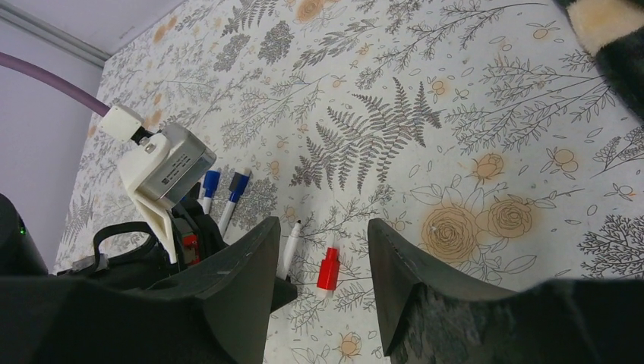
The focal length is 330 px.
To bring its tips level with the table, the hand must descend 12.6 cm.
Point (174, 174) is 15.2 cm above the table.
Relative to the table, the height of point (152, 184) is 16.0 cm.
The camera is 24.9 cm above the table.
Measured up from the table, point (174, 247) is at 13.5 cm.
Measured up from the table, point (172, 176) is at 15.2 cm.
